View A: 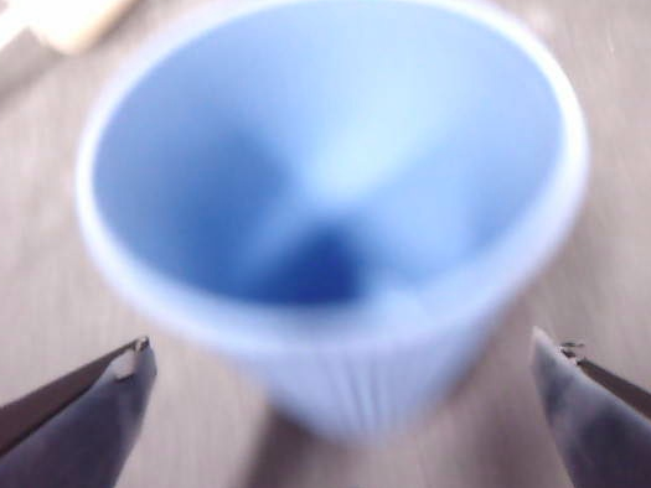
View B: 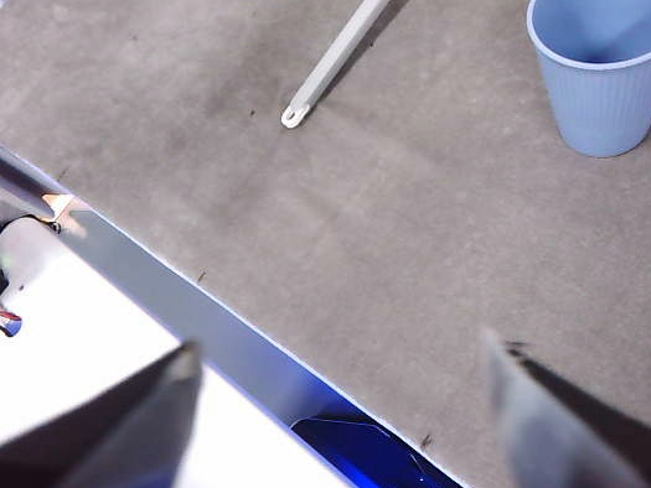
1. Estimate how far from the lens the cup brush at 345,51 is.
47.3 cm.
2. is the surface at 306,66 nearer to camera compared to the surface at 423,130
Nope.
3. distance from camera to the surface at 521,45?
42.0 cm.
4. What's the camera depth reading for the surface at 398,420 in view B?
34.8 cm.
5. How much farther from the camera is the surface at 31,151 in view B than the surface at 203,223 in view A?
46.4 cm.
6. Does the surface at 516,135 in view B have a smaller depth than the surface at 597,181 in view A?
Nope.
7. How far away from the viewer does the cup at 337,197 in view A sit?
14.9 cm.
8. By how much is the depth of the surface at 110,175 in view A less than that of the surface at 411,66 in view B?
35.7 cm.
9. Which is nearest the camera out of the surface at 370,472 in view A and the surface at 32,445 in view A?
The surface at 32,445 in view A.
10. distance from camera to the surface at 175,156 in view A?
11.3 cm.
